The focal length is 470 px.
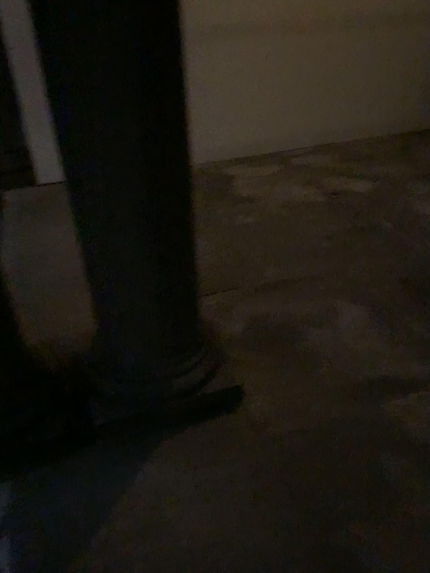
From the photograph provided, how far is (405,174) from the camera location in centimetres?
396

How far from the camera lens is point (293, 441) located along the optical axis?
5.75 ft

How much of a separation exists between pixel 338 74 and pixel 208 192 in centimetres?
185

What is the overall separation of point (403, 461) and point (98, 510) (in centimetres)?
104

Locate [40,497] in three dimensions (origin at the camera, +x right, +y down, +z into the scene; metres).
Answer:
(-0.59, 0.73, 1.61)

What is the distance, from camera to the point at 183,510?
60.6 inches

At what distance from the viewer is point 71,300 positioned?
2500mm

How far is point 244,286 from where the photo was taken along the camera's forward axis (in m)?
2.65

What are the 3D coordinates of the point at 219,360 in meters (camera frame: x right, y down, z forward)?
(0.02, 0.34, 1.99)

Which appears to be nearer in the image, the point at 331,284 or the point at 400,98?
the point at 331,284

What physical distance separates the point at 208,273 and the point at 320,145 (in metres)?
2.62

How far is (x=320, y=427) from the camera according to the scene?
1800 mm

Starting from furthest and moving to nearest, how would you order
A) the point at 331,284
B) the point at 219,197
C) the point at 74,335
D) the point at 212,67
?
the point at 212,67, the point at 219,197, the point at 331,284, the point at 74,335

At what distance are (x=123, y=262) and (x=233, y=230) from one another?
5.78ft

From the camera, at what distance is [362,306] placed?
243cm

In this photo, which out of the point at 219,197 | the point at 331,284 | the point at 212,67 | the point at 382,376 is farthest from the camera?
the point at 212,67

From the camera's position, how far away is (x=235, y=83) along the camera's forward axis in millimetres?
4211

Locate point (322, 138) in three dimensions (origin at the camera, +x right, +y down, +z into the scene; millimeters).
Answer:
(1086, -1419, 4754)

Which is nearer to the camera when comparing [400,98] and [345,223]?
[345,223]

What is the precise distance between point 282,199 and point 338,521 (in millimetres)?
2657

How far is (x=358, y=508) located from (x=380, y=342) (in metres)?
0.86

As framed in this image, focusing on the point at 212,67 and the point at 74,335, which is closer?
the point at 74,335

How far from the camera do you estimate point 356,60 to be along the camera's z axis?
4457 mm
